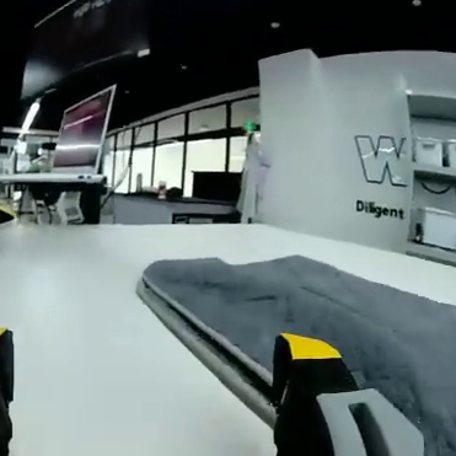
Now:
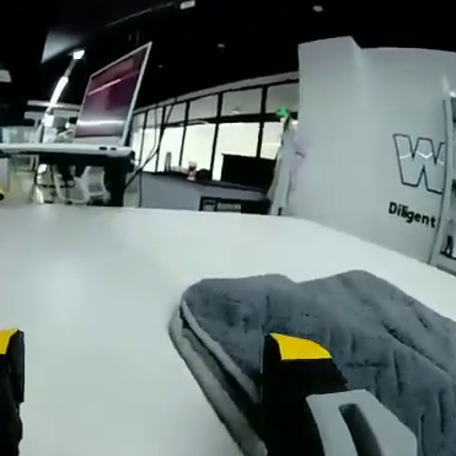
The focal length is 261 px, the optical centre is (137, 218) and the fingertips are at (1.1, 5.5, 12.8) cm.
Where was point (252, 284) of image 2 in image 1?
[192, 262]
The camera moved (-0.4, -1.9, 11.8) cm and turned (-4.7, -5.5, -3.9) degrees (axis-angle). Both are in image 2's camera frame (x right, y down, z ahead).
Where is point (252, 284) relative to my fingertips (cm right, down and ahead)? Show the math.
Match in image 1: (192, 262)
Lens distortion: too large to triangulate
Depth by eye ≈ 19.6 cm
Right of the camera ≈ 9.6 cm
Down from the camera ≈ 5.5 cm
From the fingertips = (right, down, depth) - fingertips = (9.6, 5.5, 19.6) - (1.1, 5.5, 12.8) = (8.5, 0.0, 6.8) cm
Between the fingers? no
